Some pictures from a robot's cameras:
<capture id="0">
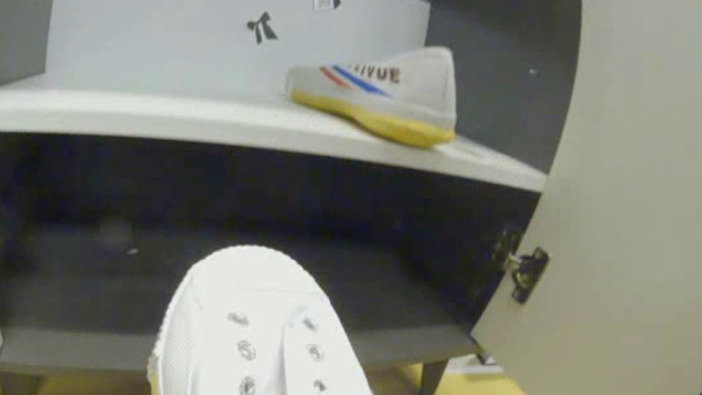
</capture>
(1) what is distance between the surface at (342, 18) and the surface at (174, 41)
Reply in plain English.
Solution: The vector from the surface at (342, 18) to the surface at (174, 41) has a length of 11.7cm.
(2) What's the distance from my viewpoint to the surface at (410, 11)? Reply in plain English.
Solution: The surface at (410, 11) sits 29.2cm from the camera.
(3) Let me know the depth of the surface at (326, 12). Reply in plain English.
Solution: The distance between the lens and the surface at (326, 12) is 26.5cm.
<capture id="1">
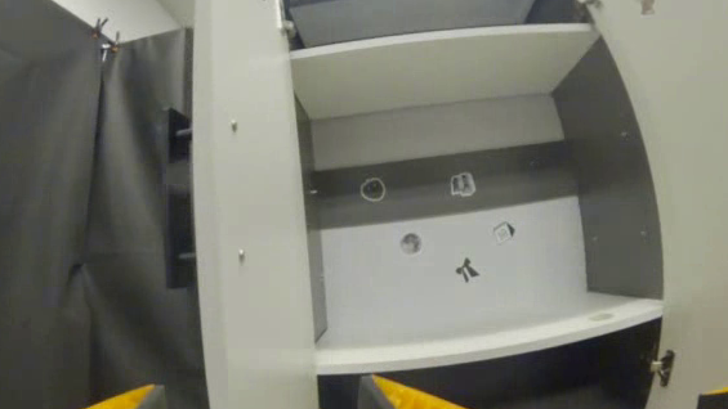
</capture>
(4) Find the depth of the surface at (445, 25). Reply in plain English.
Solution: The surface at (445, 25) lies at roughly 74.6cm from the camera.
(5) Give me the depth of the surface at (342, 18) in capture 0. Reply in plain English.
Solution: The distance from the camera to the surface at (342, 18) in capture 0 is 27.2cm.
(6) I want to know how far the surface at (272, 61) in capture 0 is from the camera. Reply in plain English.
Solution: The distance from the camera to the surface at (272, 61) in capture 0 is 26.3cm.
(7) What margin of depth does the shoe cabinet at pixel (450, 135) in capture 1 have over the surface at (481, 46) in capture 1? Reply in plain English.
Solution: Taking the surface at (481, 46) in capture 1 as the reference, the shoe cabinet at pixel (450, 135) in capture 1 is farther away by 16.5cm.
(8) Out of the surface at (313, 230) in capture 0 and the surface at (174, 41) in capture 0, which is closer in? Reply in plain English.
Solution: Of the surface at (313, 230) in capture 0 and the surface at (174, 41) in capture 0, the shallower in depth is the surface at (174, 41) in capture 0.
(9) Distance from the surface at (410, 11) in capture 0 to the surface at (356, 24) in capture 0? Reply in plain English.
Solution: The direct distance between the surface at (356, 24) in capture 0 and the surface at (410, 11) in capture 0 works out to 5.0cm.
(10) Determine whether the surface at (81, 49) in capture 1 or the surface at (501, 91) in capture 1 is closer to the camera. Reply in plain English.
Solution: Of the surface at (81, 49) in capture 1 and the surface at (501, 91) in capture 1, nearest the camera position is the surface at (501, 91) in capture 1.
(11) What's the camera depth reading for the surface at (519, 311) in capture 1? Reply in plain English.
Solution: The distance between the camera and the surface at (519, 311) in capture 1 comes out to 67.1cm.
